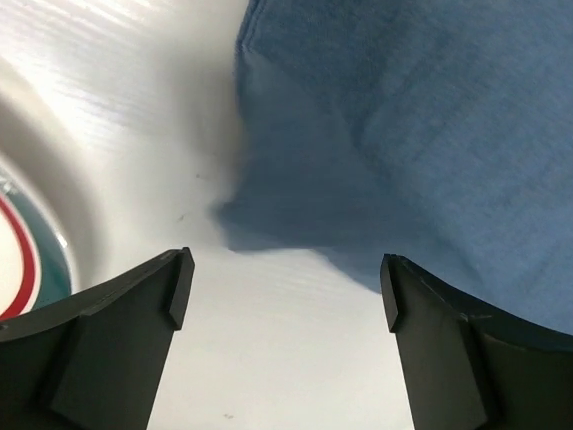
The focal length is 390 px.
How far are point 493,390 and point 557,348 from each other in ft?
0.047

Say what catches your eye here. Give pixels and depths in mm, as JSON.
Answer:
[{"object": "white plate", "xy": [5, 245], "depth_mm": 193}]

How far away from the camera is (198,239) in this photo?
207 mm

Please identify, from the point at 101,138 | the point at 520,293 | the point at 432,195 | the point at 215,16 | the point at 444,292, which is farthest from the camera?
the point at 520,293

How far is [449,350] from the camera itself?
0.087 m

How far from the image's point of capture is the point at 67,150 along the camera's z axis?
16.8cm

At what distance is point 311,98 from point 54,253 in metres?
0.135

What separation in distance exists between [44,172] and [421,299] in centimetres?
16.2

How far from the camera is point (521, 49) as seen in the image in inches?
6.39

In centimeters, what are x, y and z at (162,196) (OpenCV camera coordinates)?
(-5.9, -0.9, 18.8)

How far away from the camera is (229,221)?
0.202 meters

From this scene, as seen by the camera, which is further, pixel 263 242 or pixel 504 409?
pixel 263 242

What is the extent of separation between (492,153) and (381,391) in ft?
0.782

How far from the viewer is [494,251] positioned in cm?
24.0

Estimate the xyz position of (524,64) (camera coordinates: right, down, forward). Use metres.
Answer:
(0.104, -0.066, 0.166)

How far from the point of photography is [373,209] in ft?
0.672

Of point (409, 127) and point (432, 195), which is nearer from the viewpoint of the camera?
point (409, 127)

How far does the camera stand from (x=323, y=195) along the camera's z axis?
0.639 ft
